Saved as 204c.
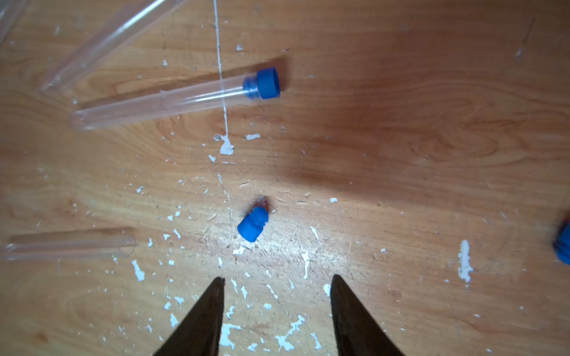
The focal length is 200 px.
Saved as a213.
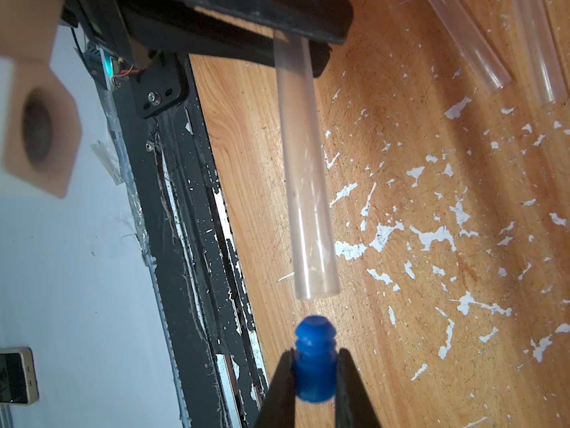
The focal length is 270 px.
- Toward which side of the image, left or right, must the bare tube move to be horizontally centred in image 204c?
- Right.
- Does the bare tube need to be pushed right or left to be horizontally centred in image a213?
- Left.
